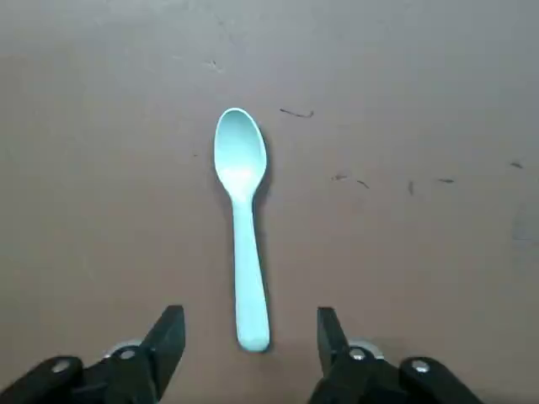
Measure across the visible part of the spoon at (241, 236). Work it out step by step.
True size ~ 15.8 cm
Opposite edges: (240, 108), (243, 348)
Size in pixels = sqrt((243 - 240)**2 + (348 - 108)**2) = 240 px
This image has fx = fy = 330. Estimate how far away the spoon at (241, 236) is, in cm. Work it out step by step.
Distance from the camera = focal length * true size / size in pixels = 330 * 15.8 / 240 = 21.7 cm
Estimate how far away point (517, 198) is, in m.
0.182
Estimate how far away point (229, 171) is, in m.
0.210
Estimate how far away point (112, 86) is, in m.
0.225
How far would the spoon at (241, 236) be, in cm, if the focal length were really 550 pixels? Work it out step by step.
Distance from the camera = focal length * true size / size in pixels = 550 * 15.8 / 240 = 36.2 cm
